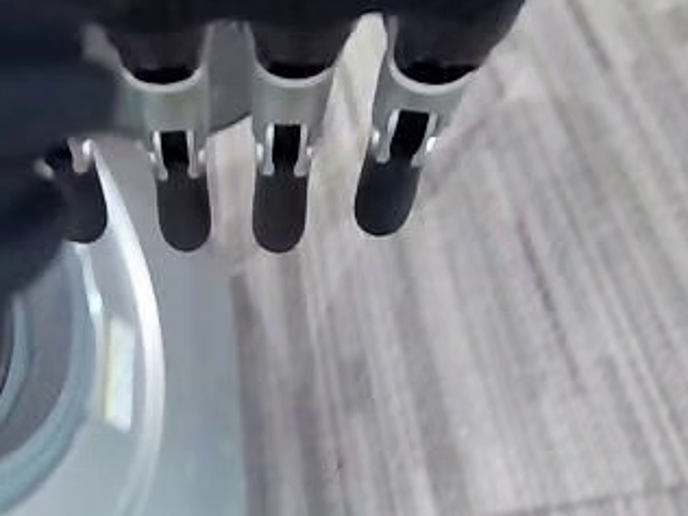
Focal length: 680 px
**Question:** I'd like the distance from the camera to point (x=11, y=499).
**Answer:** approx. 34.1 cm

**Question:** farther from camera: point (x=138, y=421) than point (x=268, y=183)?
**Answer:** yes

**Question:** Please determine how far apart point (x=42, y=360) and point (x=308, y=451) are.
**Answer:** approx. 27.6 cm

**Question:** How far is point (x=11, y=386) from where the picture was taken?
**Answer:** approx. 39.6 cm

**Question:** I'd like to know the distance between point (x=268, y=183) and point (x=625, y=310).
**Answer:** approx. 50.0 cm

**Question:** Camera-to-point (x=308, y=451) range?
**Answer:** approx. 61.1 cm

**Question:** What is the depth value of point (x=42, y=360)?
**Answer:** approx. 41.9 cm

**Question:** From the camera, how far is point (x=625, y=310)?
**Answer:** approx. 60.0 cm

